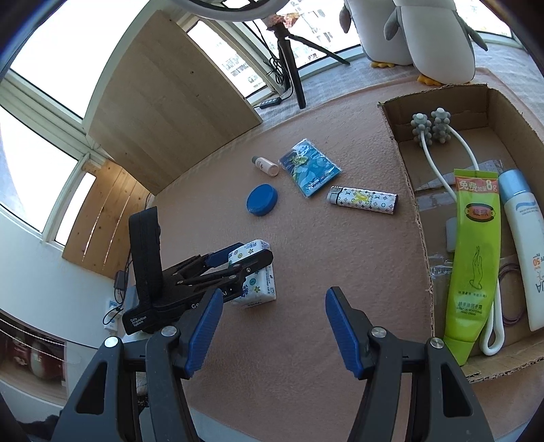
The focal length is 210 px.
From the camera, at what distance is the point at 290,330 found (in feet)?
0.684

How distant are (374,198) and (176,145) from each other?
0.554 meters

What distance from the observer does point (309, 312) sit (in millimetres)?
206

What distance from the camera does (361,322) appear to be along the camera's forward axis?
0.081 meters

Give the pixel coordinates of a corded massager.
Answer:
(440, 131)

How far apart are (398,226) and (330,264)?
0.082 m

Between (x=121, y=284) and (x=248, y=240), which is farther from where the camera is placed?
(x=121, y=284)

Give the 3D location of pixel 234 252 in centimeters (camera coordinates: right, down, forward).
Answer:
(-5.2, 2.2, 27.4)

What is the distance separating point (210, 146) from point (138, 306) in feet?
1.583

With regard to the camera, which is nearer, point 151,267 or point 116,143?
point 151,267

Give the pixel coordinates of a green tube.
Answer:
(476,258)

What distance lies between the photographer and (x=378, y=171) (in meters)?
0.218

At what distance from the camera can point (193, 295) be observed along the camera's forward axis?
6.58 inches

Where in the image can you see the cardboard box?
(413,204)

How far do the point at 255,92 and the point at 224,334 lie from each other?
1.987 ft

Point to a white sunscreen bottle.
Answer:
(524, 245)

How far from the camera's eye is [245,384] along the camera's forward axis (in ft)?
0.684

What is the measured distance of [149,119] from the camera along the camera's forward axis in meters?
0.452

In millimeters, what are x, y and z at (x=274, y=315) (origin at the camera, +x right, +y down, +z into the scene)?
(2, 91, 229)

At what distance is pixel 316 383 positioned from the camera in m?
0.167

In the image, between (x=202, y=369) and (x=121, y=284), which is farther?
(x=121, y=284)
